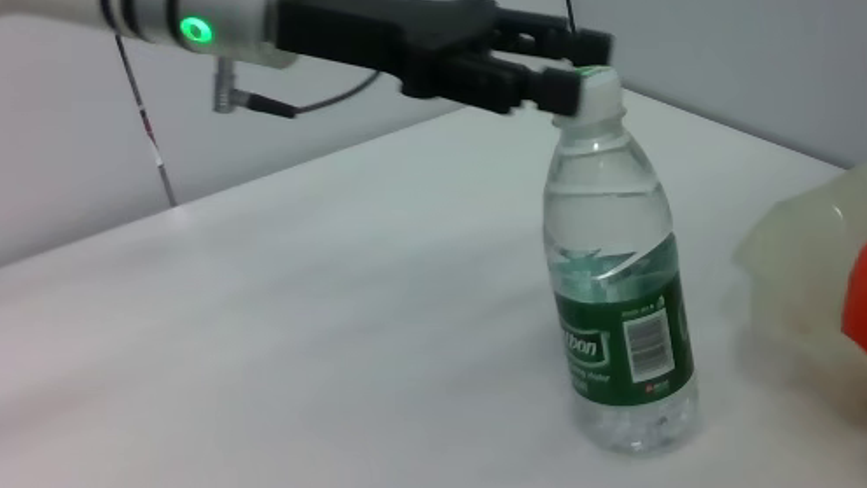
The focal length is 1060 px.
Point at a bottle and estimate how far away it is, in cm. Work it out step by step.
Location: (607, 212)
Edges: (582, 71), (643, 452)
Apparent size = sqrt((643 - 582)^2 + (452 - 71)^2) = 386 px
Actual size: about 18.2 cm
Distance = focal length * actual size / apparent size = 1060 * 18.2 / 386 = 50.0 cm
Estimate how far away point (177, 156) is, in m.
0.912
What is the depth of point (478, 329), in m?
0.628
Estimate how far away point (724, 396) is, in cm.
52.8
